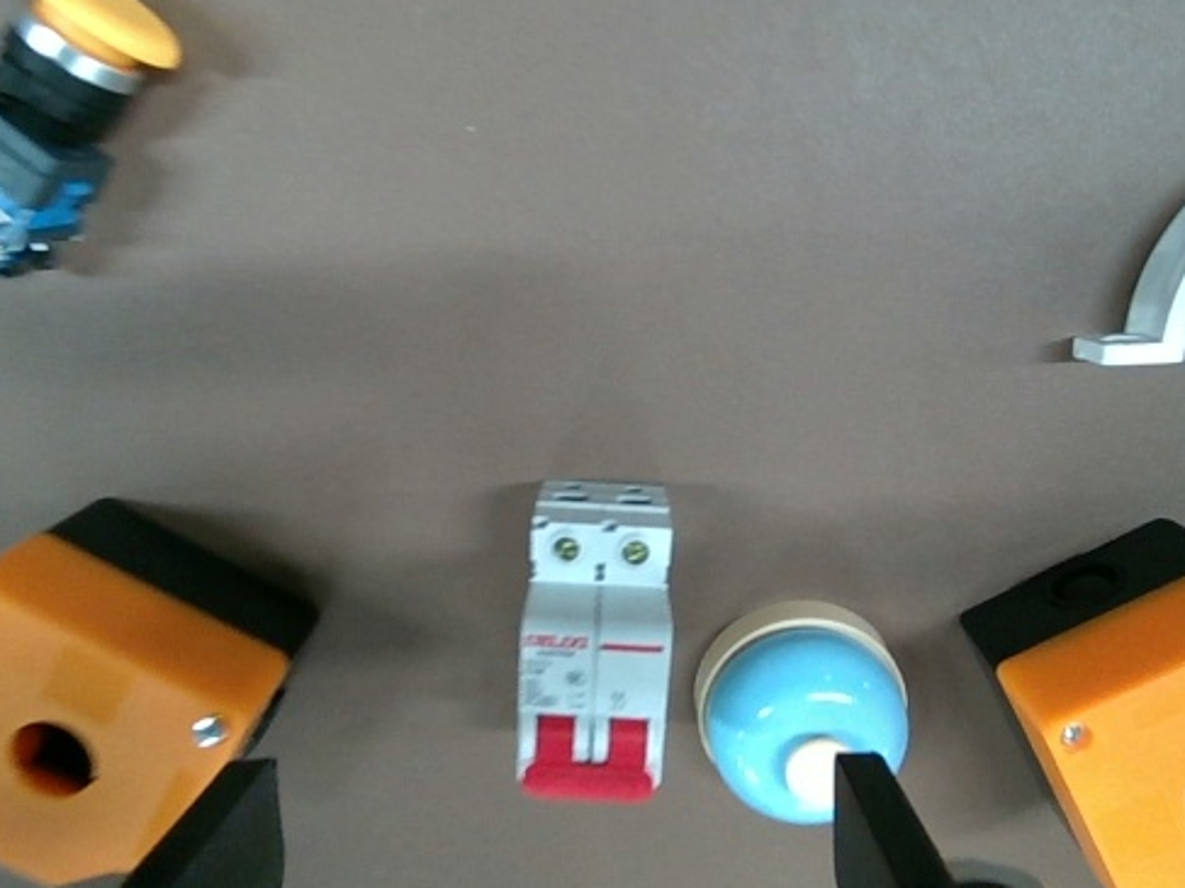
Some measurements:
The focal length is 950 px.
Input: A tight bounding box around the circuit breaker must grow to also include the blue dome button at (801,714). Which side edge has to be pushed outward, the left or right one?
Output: right
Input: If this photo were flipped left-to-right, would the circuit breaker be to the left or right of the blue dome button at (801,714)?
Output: right
